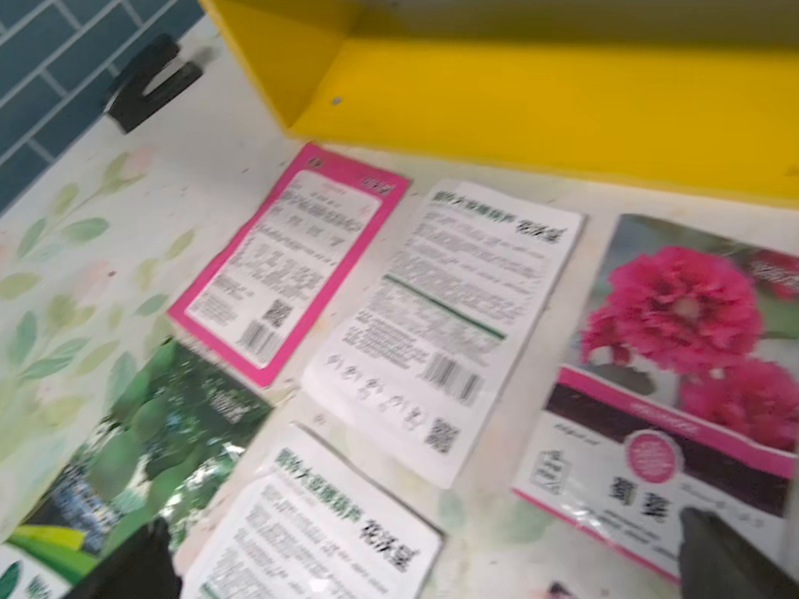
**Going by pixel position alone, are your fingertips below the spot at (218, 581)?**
no

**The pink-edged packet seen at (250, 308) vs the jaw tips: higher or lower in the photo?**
higher

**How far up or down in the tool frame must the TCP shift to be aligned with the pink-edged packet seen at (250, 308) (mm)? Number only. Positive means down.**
119

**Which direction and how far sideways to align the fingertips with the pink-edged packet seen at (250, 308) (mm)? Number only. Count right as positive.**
-121

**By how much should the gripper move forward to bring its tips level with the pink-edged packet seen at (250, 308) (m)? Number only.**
0.252

